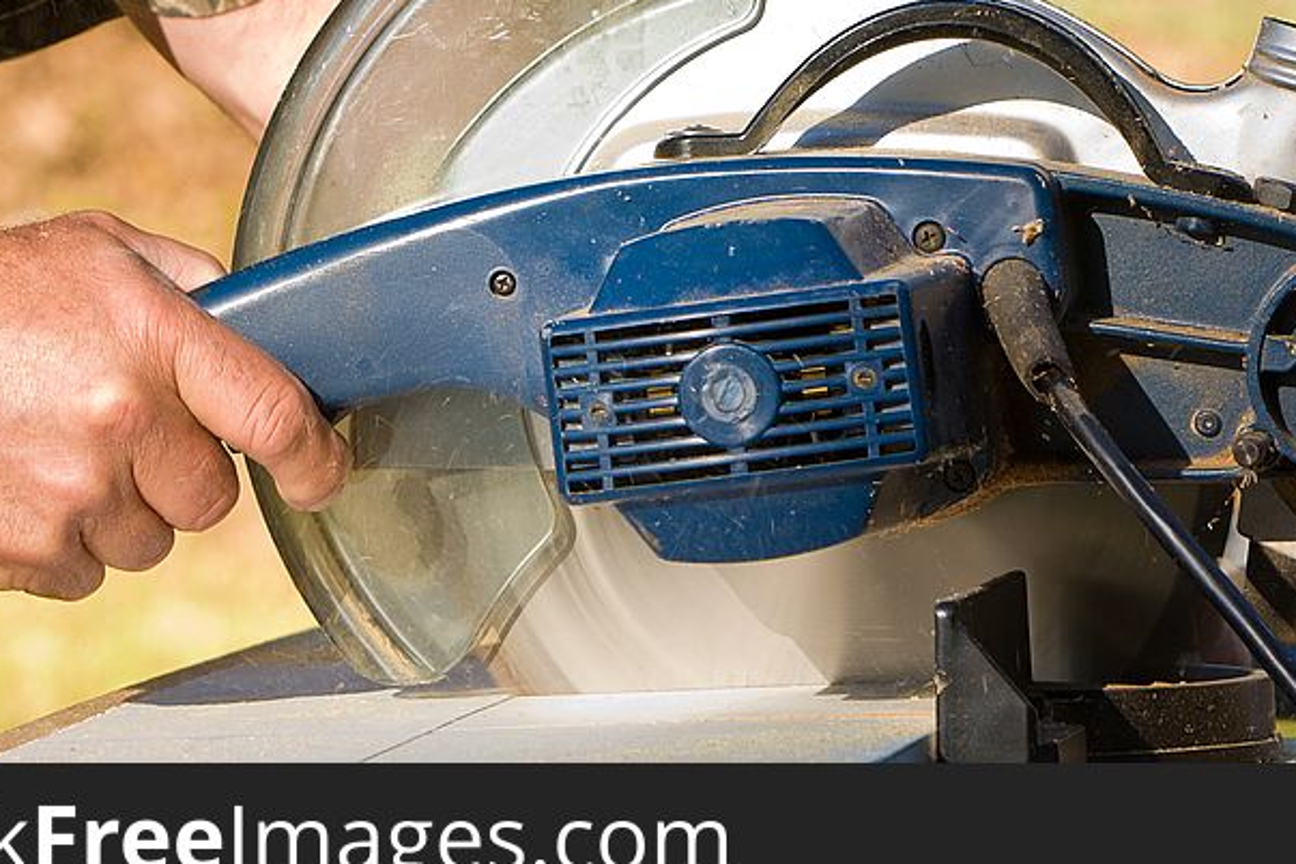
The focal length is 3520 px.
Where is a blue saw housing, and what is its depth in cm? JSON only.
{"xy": [751, 379], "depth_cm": 100.3}
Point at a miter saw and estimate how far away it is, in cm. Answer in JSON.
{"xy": [867, 340], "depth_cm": 100.2}
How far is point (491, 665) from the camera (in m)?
1.190
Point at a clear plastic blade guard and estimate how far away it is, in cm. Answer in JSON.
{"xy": [409, 138], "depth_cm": 119.1}
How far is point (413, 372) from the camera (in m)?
1.086
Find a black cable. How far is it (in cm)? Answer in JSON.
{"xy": [1133, 488], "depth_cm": 99.7}
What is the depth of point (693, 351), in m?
1.012
